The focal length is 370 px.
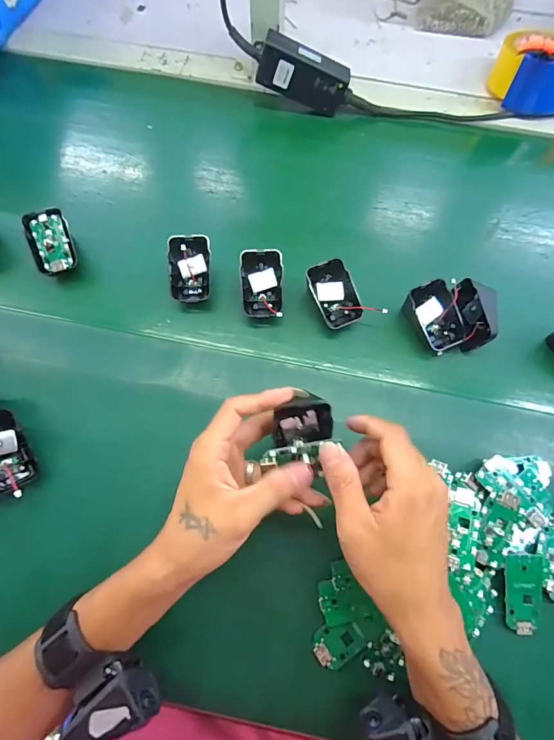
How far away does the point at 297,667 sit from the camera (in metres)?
0.301

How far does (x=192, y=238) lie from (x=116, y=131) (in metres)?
0.244

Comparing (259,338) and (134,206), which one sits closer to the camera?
(259,338)

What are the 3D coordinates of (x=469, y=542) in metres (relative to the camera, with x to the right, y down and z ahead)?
(0.163, 0.146, 0.312)

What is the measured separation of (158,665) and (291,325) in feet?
1.052

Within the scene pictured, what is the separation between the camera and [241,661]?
30.1cm

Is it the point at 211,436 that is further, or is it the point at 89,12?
the point at 89,12

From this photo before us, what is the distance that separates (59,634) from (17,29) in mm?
799

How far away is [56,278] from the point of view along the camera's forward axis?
1.377 feet

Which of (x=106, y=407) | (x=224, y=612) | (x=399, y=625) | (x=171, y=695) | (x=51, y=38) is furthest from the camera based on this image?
(x=51, y=38)

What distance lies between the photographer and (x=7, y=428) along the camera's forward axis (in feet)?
1.076

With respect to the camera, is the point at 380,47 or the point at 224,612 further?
the point at 380,47

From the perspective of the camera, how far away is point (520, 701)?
0.296m

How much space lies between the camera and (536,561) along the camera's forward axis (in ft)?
1.023

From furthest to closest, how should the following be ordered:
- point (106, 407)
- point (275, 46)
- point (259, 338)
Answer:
point (275, 46) → point (259, 338) → point (106, 407)

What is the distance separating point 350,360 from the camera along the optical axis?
0.391 m

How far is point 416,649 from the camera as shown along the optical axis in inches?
8.97

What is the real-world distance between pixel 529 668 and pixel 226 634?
25.1 centimetres

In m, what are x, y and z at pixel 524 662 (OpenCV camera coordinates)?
(0.205, 0.241, 0.304)

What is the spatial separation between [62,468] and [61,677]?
0.160 m

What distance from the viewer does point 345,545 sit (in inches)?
9.57

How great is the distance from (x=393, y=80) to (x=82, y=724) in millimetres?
774

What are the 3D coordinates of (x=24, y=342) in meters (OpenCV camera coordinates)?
(-0.256, -0.028, 0.374)
